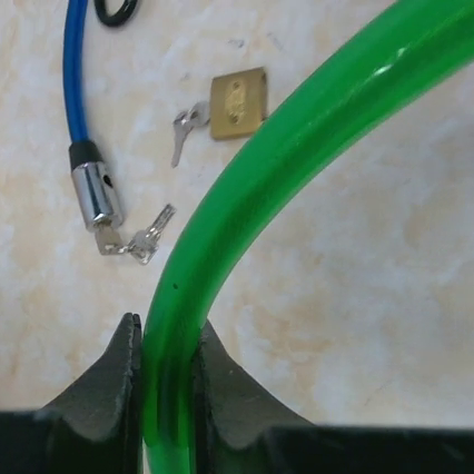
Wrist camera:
[request] Tell me the distance from the camera to the brass padlock. Use mm. Use a full sentence.
[reply] The depth at the brass padlock is 270 mm.
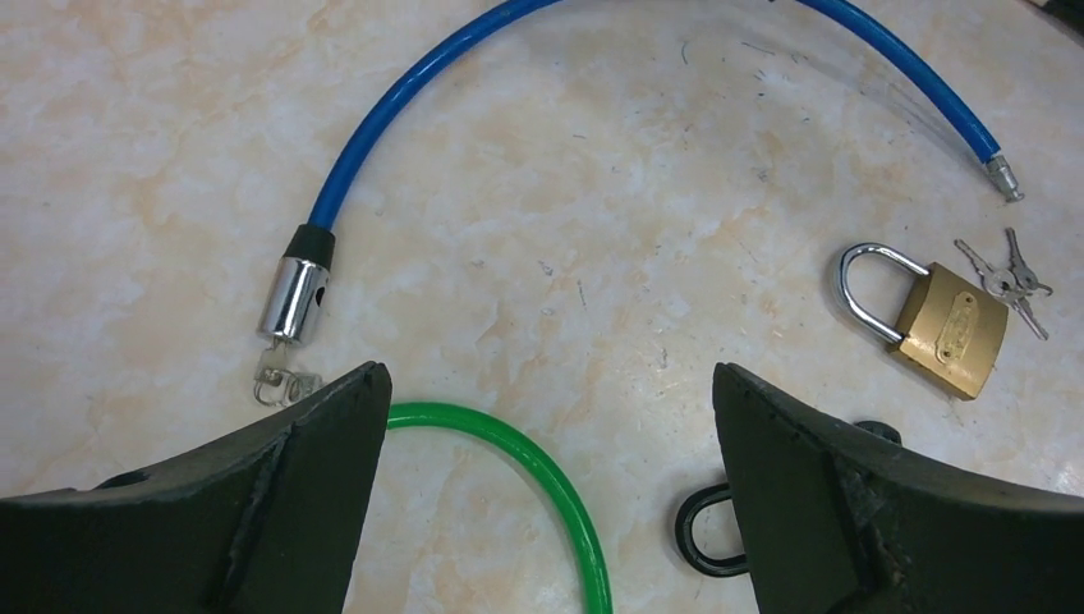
[request] Tell me the distance from the camera to the brass padlock. Use mm. Use a full sentence.
[reply] The depth at the brass padlock is 310 mm.
